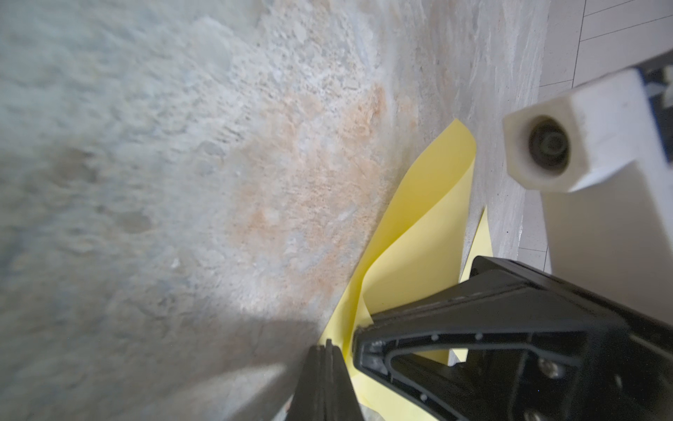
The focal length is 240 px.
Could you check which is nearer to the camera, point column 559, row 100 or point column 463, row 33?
point column 559, row 100
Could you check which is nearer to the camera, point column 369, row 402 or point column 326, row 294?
point column 326, row 294
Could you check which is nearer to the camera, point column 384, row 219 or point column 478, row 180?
point column 384, row 219
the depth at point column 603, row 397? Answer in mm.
85 millimeters
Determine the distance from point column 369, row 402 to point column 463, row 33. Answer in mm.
219 millimeters
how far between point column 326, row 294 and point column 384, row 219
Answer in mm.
44 millimeters
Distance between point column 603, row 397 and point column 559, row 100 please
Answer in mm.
100 millimeters
